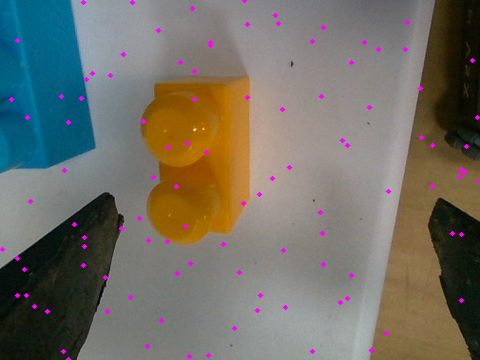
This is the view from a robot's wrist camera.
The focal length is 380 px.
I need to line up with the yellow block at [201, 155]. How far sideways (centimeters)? Roughly 2.2 cm to the left.
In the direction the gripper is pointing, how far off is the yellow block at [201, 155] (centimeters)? 3.3 cm ahead.
